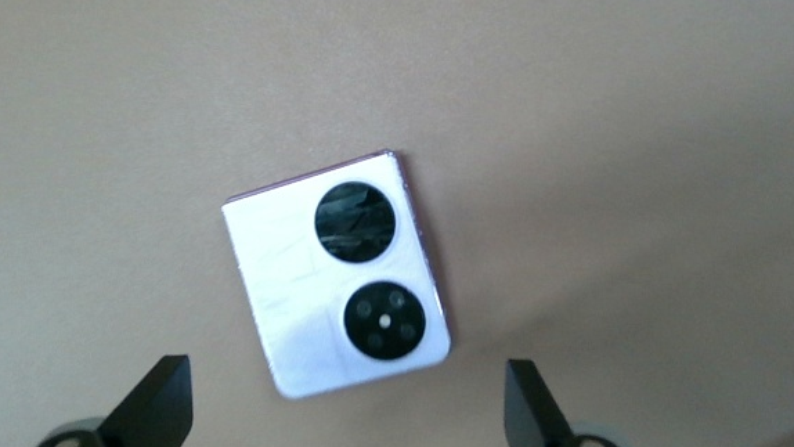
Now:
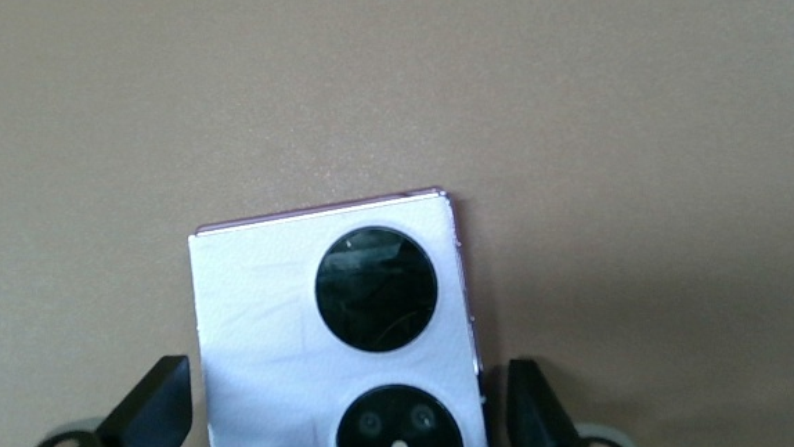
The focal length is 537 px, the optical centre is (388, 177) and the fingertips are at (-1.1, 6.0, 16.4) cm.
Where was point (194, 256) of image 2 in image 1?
[228, 219]
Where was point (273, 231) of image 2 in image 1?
[279, 195]
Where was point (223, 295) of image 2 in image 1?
[254, 242]
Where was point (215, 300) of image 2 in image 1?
[249, 246]
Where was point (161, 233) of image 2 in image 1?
[198, 206]
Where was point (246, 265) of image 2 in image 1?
[266, 219]
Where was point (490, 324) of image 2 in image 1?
[436, 234]
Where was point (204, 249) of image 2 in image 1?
[234, 213]
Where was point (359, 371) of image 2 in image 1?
[352, 277]
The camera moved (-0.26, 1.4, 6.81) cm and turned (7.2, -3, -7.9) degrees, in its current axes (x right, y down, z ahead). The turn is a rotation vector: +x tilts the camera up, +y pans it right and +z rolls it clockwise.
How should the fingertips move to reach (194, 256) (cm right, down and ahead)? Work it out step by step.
Match in image 1: (228, 219)
Lens distortion: small
Corrected for the turn = (228, 219) rotated by (-7.2, 3, 7.9) degrees = (247, 266)
Parallax in x = 247 - 194 = 53 px
Pixels from centre = 247 - 388 = -141 px
Depth = (focal length × move right - pixels from centre × move ahead) / parallax = (537 × (-0.26) - (-141) × 6.81) / 53 = (-139.62 - (-960.21)) / 53 = 820.59 / 53 = 15.5 cm
Right of the camera = (x - centre x) × depth / focal length = (194 - 388) × 15.5 / 537 = -5.6 cm
Down from the camera = (y - centre y) × depth / focal length = (256 - 177) × 15.5 / 537 = 2.3 cm
Offset = (right, down, depth) - fingertips = (-5.6, 2.3, 15.5) - (-1.1, 6.0, 16.4) = (-4.5, -3.7, -0.9) cm
Would the fingertips close on that exact spot? no
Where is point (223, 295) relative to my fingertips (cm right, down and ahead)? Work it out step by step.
Match in image 1: (254, 242)
Lens distortion: small
Corrected for the turn = (254, 242) rotated by (-7.2, 3, 7.9) degrees = (269, 293)
Parallax in x = 269 - 223 = 46 px
Pixels from centre = 269 - 388 = -119 px
Depth = (focal length × move right - pixels from centre × move ahead) / parallax = (537 × (-0.26) - (-119) × 6.81) / 46 = (-139.62 - (-810.39)) / 46 = 670.77 / 46 = 14.6 cm
Right of the camera = (x - centre x) × depth / focal length = (223 - 388) × 14.6 / 537 = -4.5 cm
Down from the camera = (y - centre y) × depth / focal length = (295 - 177) × 14.6 / 537 = 3.2 cm
Offset = (right, down, depth) - fingertips = (-4.5, 3.2, 14.6) - (-1.1, 6.0, 16.4) = (-3.4, -2.8, -1.8) cm
Would the fingertips close on that exact spot? no
